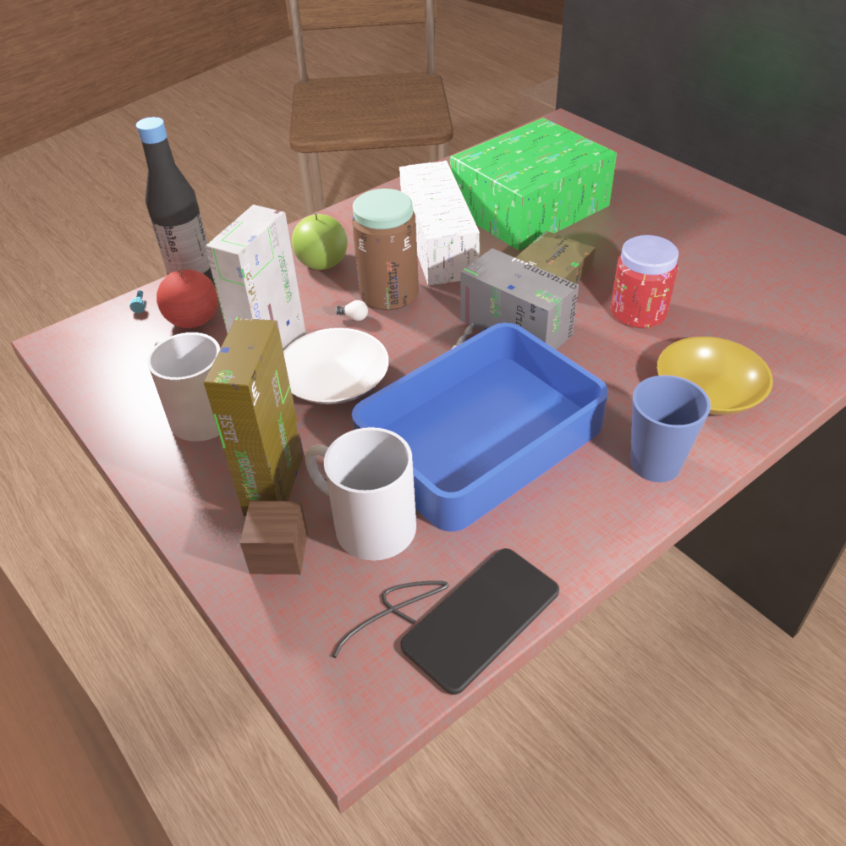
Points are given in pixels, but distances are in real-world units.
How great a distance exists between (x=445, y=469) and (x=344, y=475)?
0.12m

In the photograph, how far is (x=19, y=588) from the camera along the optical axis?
69.45 inches

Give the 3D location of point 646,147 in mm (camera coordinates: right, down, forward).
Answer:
(363, -446, 1337)

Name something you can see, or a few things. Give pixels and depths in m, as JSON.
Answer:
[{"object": "cup", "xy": [659, 440], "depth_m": 0.788}, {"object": "mug", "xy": [370, 512], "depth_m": 0.732}]

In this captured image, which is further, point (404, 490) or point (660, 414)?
point (660, 414)

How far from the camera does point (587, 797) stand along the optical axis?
4.665 feet

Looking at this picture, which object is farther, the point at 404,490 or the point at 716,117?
the point at 716,117

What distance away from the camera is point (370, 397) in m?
0.87

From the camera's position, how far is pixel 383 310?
3.462ft

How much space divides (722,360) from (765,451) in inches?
5.20

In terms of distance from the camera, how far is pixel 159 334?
3.399 feet

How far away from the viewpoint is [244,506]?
2.670 ft

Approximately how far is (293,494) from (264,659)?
185 millimetres

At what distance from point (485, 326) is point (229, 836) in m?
0.99

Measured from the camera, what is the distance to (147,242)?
270.6 centimetres

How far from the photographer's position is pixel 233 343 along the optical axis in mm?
731

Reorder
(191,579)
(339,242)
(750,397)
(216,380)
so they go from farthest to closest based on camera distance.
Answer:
(339,242) > (750,397) > (191,579) > (216,380)

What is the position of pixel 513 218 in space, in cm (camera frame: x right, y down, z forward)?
(12.3, -27.6, 111.5)
